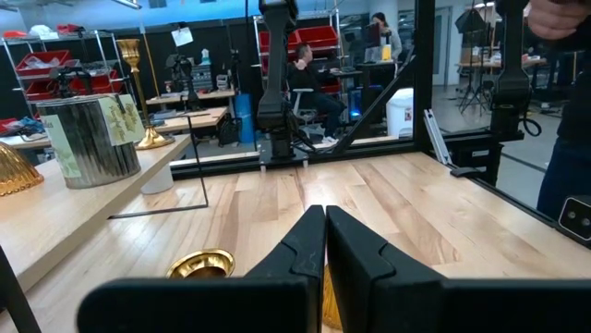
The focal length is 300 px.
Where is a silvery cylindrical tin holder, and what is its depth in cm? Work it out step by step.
Location: (97, 163)
Edge pixels: (74, 97), (107, 183)
Span in pixels = √((107 − 74)² + (183 − 97)²) = 92 px
Real span ≈ 9.1 cm
Distance = focal length × real span / span in pixels = 300 × 9.1 / 92 = 29.7 cm
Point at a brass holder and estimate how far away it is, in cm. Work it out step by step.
Location: (208, 264)
Edge pixels: (172, 264), (233, 262)
Span in pixels = √((233 − 172)² + (264 − 262)²) = 61 px
Real span ≈ 8.1 cm
Distance = focal length × real span / span in pixels = 300 × 8.1 / 61 = 39.8 cm
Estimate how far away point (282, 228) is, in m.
0.481
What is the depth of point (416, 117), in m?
0.760
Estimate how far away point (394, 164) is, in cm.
71.1
